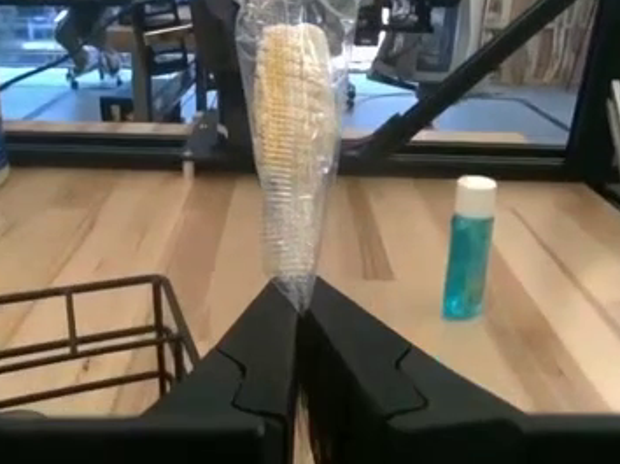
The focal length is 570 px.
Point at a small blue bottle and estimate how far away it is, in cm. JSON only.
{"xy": [475, 196], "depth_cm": 33.0}
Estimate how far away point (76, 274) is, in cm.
41.3
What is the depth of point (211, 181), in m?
0.591
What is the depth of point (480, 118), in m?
3.581
